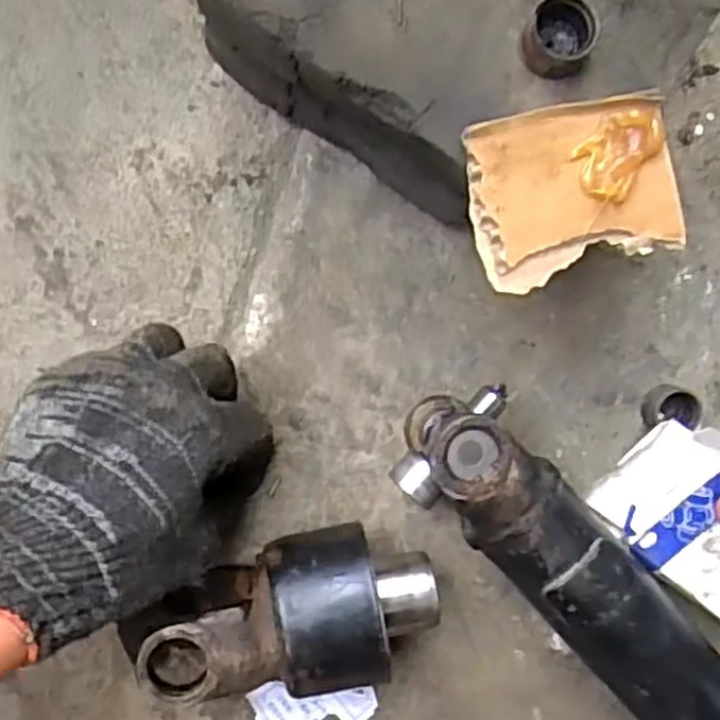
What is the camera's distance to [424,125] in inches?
11.68

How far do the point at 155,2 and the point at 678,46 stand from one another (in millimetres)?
223

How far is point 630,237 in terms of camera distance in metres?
0.305

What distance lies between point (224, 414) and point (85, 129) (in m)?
0.161

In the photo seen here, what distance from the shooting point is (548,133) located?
0.966 feet

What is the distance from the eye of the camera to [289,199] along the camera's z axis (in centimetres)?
38.1

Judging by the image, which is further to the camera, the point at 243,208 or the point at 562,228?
the point at 243,208

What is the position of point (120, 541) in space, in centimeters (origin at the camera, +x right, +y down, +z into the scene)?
(-8.2, 6.2, 27.8)

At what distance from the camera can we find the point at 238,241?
38.7cm

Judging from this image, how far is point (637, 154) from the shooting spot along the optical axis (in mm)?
297

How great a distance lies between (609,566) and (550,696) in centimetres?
10.6

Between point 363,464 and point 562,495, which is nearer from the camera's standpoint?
point 562,495

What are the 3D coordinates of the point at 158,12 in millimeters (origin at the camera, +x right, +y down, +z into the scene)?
(-90, -156, 374)

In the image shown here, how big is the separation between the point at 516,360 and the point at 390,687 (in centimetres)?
17.6

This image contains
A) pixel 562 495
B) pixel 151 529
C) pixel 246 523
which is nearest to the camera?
pixel 151 529

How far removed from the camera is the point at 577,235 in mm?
300

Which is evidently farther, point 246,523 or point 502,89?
point 246,523

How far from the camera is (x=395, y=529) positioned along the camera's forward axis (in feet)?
1.325

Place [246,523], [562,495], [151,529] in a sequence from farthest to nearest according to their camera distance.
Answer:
[246,523] > [562,495] > [151,529]

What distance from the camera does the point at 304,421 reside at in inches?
15.44

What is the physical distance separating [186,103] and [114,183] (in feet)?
0.163

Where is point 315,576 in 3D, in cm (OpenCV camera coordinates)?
(-1.8, 9.0, 33.8)

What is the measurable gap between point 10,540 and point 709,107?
1.169 feet
